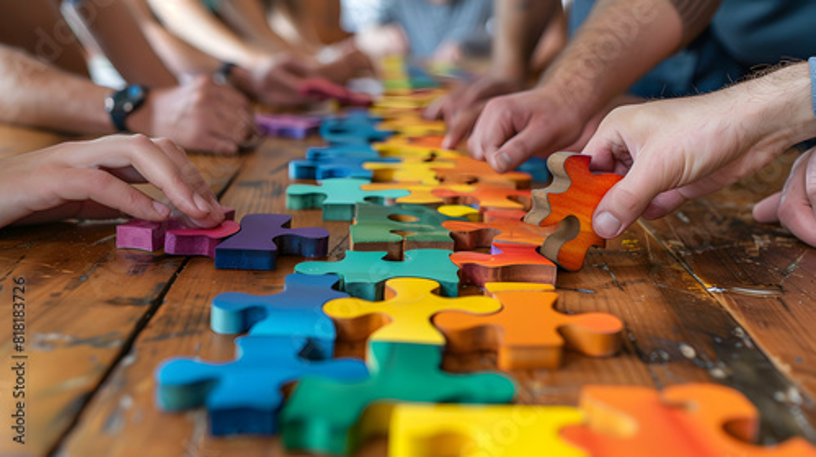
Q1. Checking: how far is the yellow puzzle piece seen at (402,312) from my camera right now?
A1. 0.535 m

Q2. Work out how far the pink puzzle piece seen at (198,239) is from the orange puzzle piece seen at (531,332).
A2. 0.246 m

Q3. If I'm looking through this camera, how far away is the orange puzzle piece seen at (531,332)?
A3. 0.519 m

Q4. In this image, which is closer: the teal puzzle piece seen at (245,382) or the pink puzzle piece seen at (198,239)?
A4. The teal puzzle piece

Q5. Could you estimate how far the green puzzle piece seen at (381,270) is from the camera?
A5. 0.597 m

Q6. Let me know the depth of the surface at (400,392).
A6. 0.465 m

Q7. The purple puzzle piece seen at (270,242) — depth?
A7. 0.639 m

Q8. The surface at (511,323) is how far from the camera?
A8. 0.526 m

